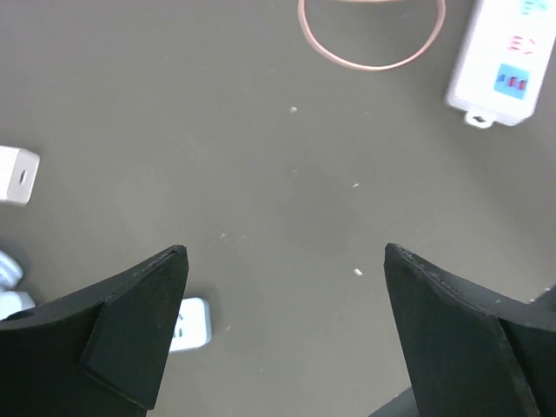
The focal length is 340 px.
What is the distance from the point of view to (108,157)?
36.6 centimetres

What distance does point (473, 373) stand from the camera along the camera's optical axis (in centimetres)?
7.7

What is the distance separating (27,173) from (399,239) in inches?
15.54

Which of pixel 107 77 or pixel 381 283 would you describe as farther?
pixel 107 77

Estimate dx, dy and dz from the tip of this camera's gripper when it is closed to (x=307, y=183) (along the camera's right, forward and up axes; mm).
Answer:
(26, 208, 46)

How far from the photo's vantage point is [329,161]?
14.17 inches

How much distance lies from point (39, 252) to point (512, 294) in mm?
489

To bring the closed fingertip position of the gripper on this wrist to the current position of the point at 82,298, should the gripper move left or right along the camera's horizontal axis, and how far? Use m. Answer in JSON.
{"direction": "left", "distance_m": 0.053}

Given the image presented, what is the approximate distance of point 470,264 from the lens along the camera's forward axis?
0.342m

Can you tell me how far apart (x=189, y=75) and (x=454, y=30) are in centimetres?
30.2

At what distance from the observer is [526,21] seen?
1.131 feet

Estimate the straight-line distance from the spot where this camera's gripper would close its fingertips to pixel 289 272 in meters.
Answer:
0.200

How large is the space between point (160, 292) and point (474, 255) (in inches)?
12.91

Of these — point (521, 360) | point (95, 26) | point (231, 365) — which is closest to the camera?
point (521, 360)

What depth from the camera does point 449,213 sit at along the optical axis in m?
0.349

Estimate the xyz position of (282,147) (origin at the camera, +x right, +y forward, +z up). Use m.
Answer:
(0.000, 0.363, 0.066)

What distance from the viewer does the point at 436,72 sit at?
371 millimetres

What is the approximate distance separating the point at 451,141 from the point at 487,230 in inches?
3.96

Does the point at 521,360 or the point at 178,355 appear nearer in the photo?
the point at 521,360

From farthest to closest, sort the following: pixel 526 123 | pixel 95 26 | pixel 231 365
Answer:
1. pixel 95 26
2. pixel 526 123
3. pixel 231 365

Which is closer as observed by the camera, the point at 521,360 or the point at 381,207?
the point at 521,360

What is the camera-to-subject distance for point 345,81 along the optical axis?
37.2 cm

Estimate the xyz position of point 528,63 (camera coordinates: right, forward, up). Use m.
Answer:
(0.248, 0.338, 0.147)

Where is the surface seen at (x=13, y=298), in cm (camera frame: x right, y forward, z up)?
(-25.4, 31.6, -8.4)

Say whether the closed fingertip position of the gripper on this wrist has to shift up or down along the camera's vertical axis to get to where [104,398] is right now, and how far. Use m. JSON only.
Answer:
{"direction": "down", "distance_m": 0.028}

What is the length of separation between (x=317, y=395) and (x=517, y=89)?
362 mm

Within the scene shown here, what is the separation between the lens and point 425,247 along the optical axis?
345 millimetres
